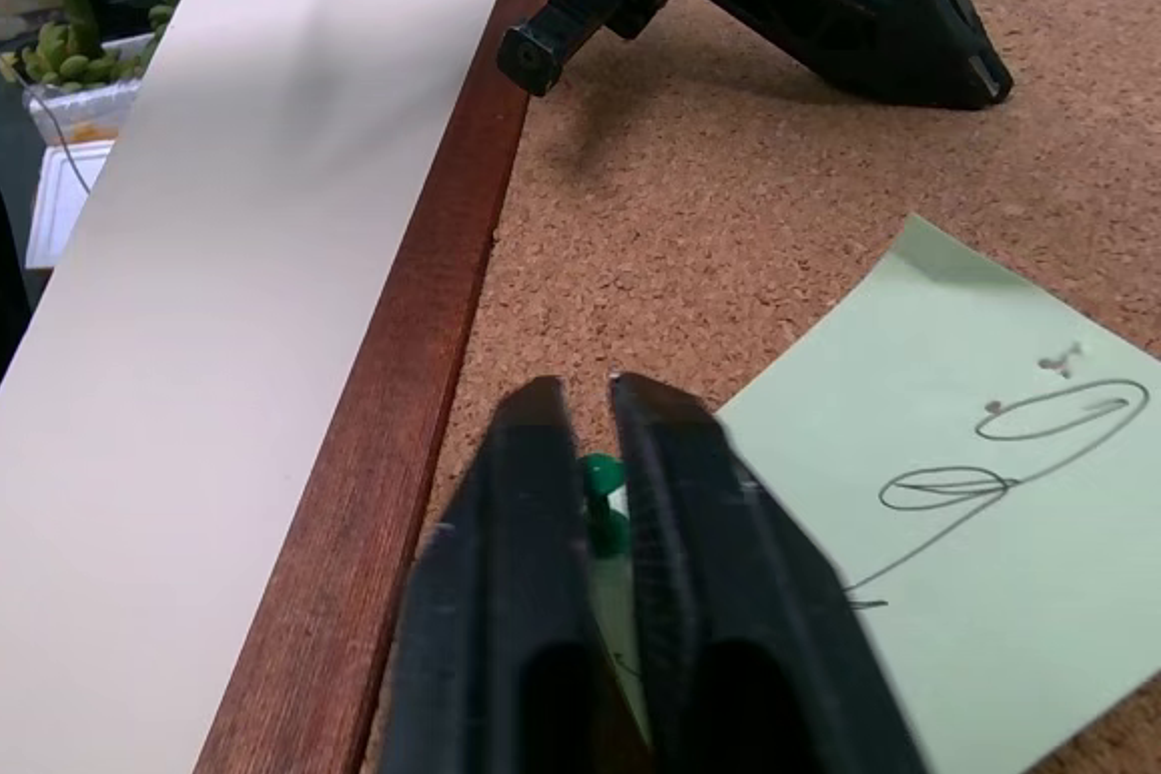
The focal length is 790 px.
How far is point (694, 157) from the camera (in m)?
0.16
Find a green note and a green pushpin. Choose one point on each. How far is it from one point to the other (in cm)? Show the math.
Green note: at (957, 434), depth ≈ 10.3 cm
Green pushpin: at (602, 470), depth ≈ 9.8 cm
Difference across the image ≈ 4.7 cm
Depth difference = 10.3 − 9.8 = 0.5 cm
Total distance = √(difference across the image² + depth difference²) = √(4.7² + 0.5²) = 4.7 cm
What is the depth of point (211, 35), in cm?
27.8
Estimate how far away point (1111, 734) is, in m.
0.08
